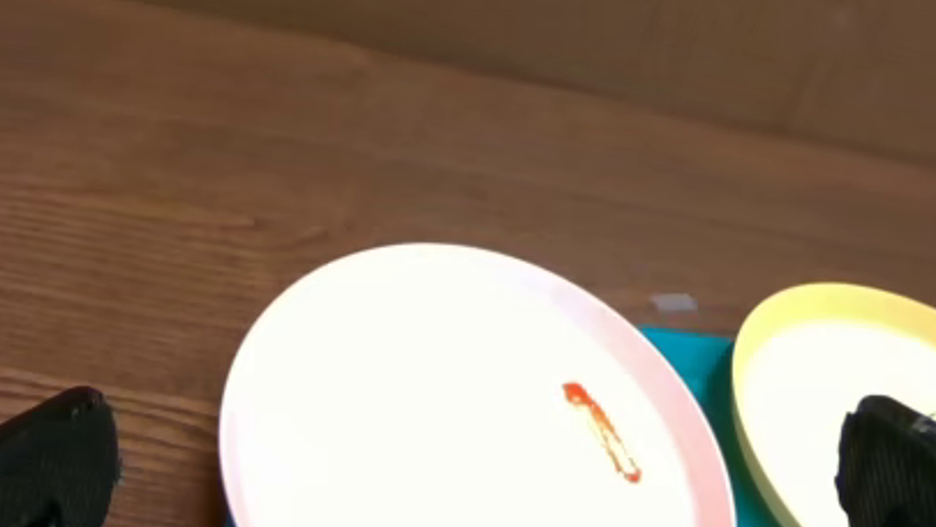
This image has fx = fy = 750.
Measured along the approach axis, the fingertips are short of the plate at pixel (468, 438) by 0.14 meters.
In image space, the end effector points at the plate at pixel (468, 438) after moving down.
